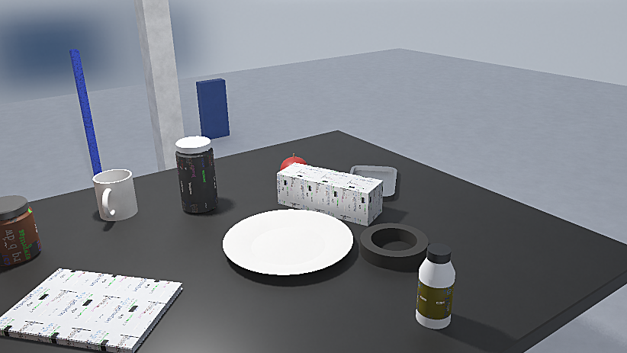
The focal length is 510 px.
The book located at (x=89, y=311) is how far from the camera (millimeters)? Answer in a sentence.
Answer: The camera is 703 millimetres from the book located at (x=89, y=311).
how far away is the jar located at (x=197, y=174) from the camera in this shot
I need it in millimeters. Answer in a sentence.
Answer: The camera is 958 millimetres from the jar located at (x=197, y=174).
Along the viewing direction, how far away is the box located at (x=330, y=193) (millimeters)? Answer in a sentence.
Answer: I'd estimate 955 millimetres.
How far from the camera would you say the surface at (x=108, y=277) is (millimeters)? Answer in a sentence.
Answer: The depth is 778 millimetres.
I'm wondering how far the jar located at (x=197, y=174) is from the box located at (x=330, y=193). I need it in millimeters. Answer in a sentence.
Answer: They're about 254 millimetres apart.
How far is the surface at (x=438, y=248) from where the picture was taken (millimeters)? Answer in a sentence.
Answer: The surface at (x=438, y=248) sits about 656 millimetres away.
